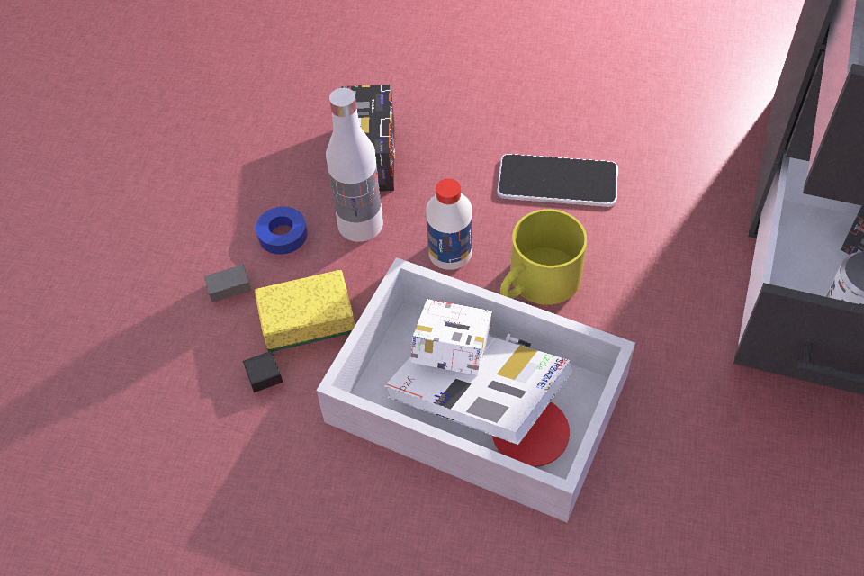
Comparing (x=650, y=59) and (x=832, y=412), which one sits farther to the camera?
(x=650, y=59)

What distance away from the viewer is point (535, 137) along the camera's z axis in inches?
56.81

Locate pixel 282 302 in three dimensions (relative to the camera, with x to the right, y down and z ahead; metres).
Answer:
(-0.182, 0.018, 1.245)

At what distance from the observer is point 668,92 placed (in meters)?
1.486

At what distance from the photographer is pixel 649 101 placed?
4.844ft

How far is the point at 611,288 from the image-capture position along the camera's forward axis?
1.290 meters

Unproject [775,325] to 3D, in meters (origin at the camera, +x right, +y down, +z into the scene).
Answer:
(0.378, 0.041, 1.130)

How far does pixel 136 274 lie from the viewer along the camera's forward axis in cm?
132.8

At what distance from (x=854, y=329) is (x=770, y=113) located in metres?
0.454

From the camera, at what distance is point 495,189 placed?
1.390m

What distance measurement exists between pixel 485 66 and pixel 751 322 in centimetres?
60.3

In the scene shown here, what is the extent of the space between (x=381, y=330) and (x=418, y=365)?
77mm

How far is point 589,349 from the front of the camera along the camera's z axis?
1184 millimetres

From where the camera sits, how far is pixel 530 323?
1.196 meters

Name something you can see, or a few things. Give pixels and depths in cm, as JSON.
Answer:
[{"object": "book", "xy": [487, 394], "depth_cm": 113.1}]

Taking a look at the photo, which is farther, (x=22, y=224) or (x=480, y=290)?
(x=22, y=224)

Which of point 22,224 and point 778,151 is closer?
point 778,151

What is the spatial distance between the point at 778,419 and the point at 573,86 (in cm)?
58.1
